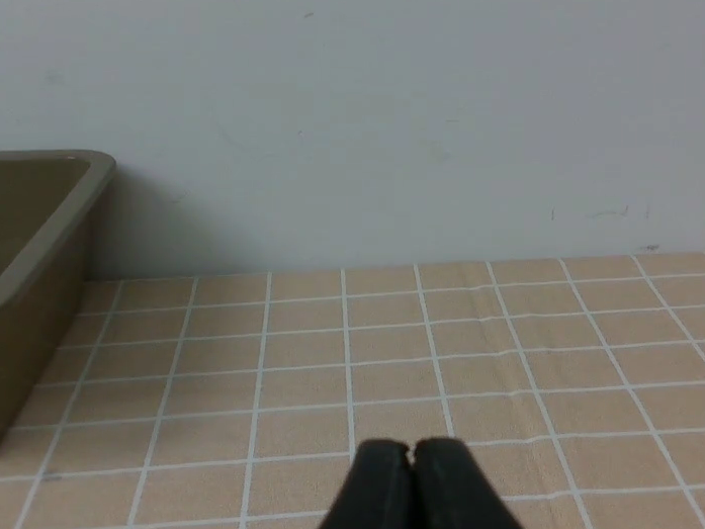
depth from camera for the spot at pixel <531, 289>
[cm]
57.0

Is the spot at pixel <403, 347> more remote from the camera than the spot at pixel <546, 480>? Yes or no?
Yes

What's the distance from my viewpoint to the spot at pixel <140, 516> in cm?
39.9

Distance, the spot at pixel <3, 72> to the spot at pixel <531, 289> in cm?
34.3

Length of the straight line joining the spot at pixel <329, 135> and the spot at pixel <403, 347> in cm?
14.5

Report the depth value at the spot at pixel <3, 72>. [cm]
54.9

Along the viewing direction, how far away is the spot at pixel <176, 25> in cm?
53.6

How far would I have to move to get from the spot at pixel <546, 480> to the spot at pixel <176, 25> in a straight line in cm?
32.8

